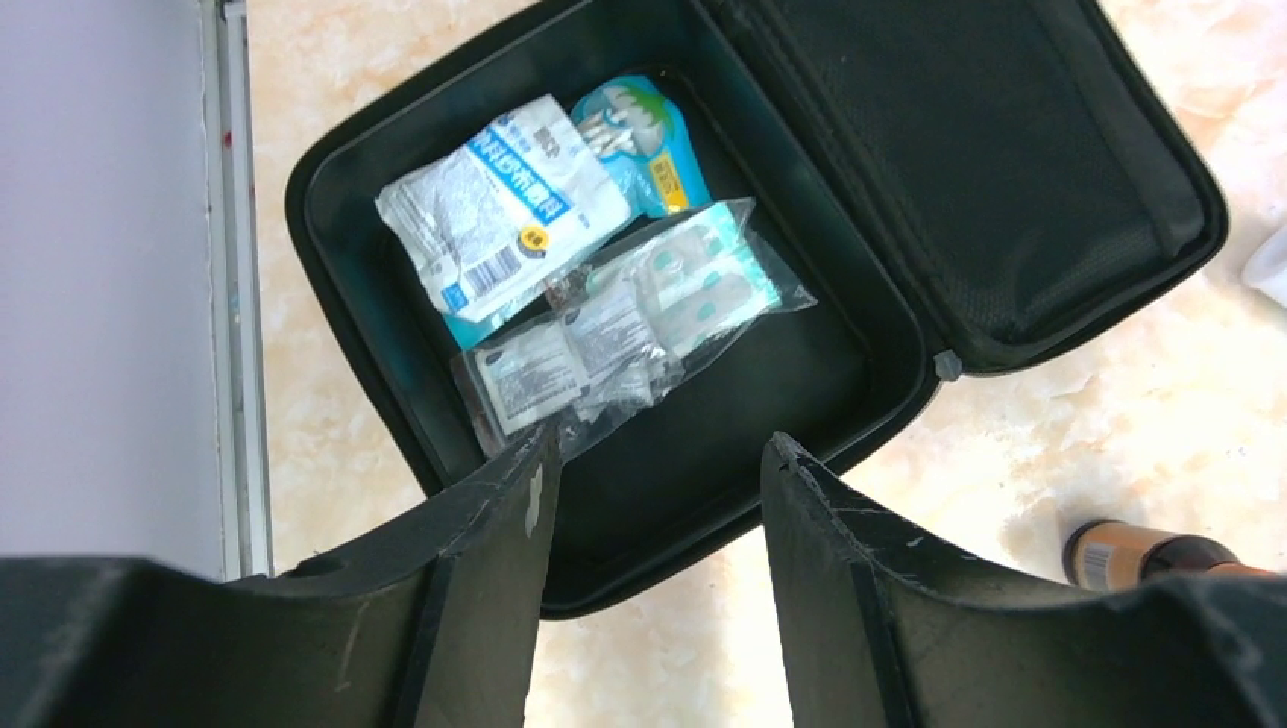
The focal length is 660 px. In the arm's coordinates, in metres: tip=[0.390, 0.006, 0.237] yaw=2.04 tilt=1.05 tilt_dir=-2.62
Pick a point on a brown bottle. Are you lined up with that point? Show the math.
Brown bottle: pixel (1119, 554)
Where the gripper would land, going straight down: (687, 469)
Offset right in the image ~ 0.203 m
Offset up in the image ~ -0.040 m
Image right, in the arm's axes = (cos(yaw), sin(yaw)) = (cos(2.04), sin(2.04)) = (-0.452, 0.892)
Image up, in the arm's axes = (-sin(yaw), cos(yaw)) = (-0.892, -0.452)
Move = offset right * image right + offset up * image up = 0.203 * (-0.452, 0.892) + (-0.040) * (-0.892, -0.452) = (-0.056, 0.199) m
Goal = tip + move = (0.390, 0.006) + (-0.056, 0.199) = (0.334, 0.205) m
Distance to move = sqrt((-0.056)**2 + 0.199**2) = 0.207 m
Lined up (within 0.02 m)? 0.207 >= 0.02, so no
